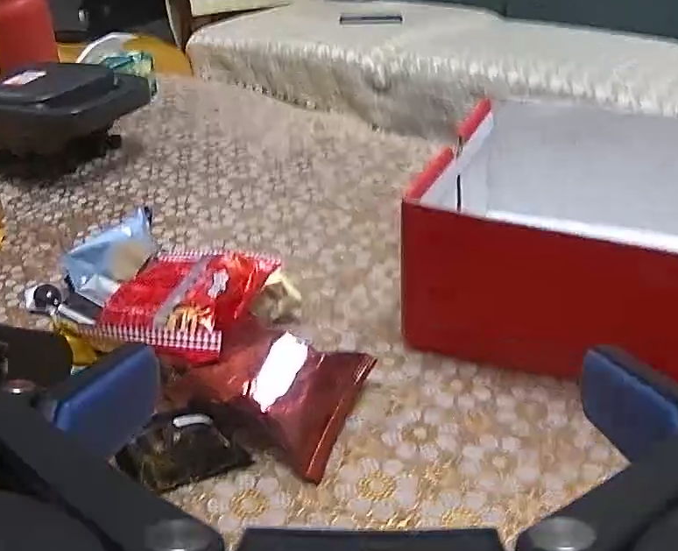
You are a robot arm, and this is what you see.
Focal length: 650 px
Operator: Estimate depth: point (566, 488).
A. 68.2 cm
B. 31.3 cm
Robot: B.
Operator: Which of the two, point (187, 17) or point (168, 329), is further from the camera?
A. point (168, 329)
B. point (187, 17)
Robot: B.
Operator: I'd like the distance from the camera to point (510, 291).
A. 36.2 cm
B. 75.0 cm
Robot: A.
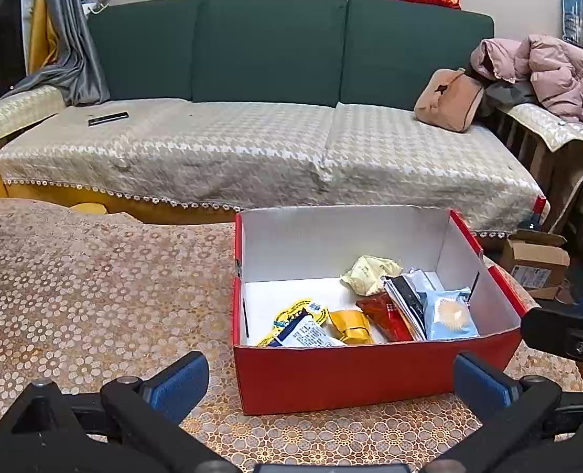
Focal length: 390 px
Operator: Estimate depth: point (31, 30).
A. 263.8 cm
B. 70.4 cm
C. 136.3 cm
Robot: C.
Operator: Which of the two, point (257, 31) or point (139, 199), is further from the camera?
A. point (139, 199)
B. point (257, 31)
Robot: B.
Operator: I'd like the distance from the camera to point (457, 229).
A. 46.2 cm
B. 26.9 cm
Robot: A.
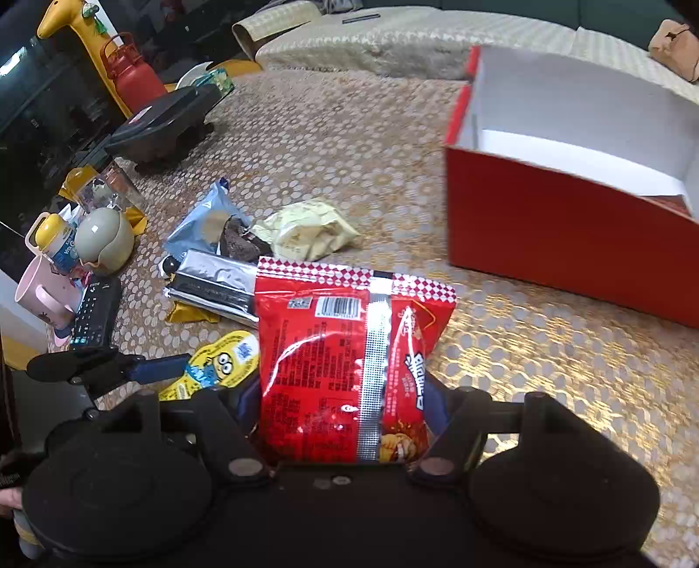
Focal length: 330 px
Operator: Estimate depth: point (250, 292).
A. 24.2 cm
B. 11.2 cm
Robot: A.
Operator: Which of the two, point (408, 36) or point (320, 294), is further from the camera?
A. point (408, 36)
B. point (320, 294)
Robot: A.
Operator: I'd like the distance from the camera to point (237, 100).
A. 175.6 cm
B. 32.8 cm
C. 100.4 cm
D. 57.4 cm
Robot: D.
